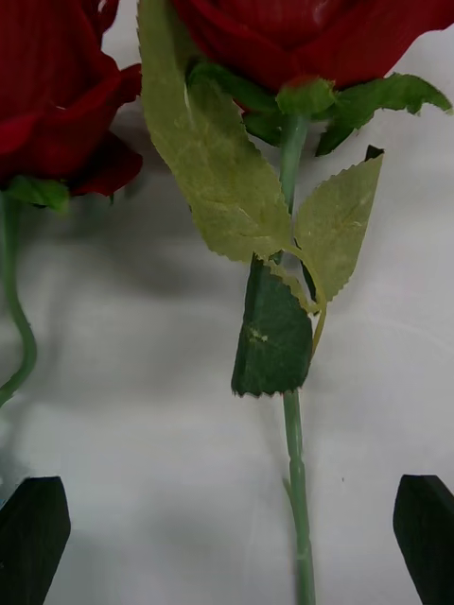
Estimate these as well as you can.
[request] How much deeper does the rose stem located at (x=299, y=492) sit in the image than pixel (x=70, y=6)?
[reply] 5.7 centimetres.
[request] Camera distance of pixel (x=162, y=378)?
[reply] 14.7 centimetres.
[request] Can you tell how far pixel (x=67, y=335) is from the camera?
[reply] 15.0 centimetres.
[request] Pick the farther one: pixel (x=266, y=125) or pixel (x=282, y=70).
[reply] Pixel (x=266, y=125).
[request] Find the distance between the rose stem located at (x=299, y=492) and pixel (x=266, y=125).
[reply] 13.8 centimetres.
[request] Depth to pixel (x=285, y=504), please.
[reply] 14.5 centimetres.
[request] Q: distance between pixel (x=70, y=6) and pixel (x=307, y=75)?
[reply] 5.8 centimetres.
[request] Let me know the depth of pixel (x=307, y=75).
[reply] 9.3 centimetres.
